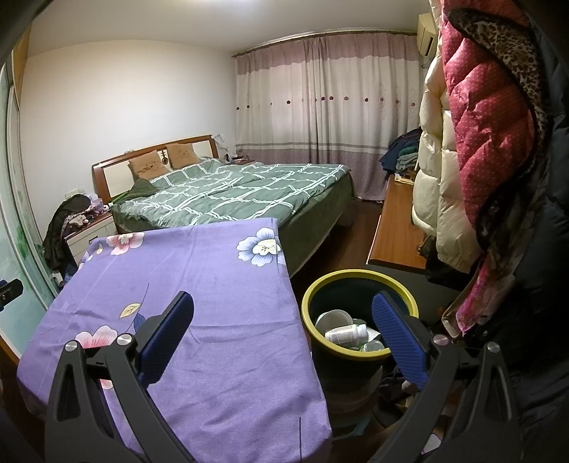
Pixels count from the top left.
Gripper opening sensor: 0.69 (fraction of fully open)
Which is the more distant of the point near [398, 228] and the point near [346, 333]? point near [398, 228]
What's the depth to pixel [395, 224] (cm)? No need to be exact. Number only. 96
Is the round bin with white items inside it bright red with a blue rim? No, the bin is black with a yellow rim.
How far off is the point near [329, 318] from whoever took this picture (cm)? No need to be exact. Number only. 41
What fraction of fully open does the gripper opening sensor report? 0.69 of fully open
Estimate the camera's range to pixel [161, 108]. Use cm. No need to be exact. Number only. 222
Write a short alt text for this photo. Bedroom seen past a gripper's two fingers
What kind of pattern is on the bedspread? It has a pattern of white lines and leaf-like shapes on green.
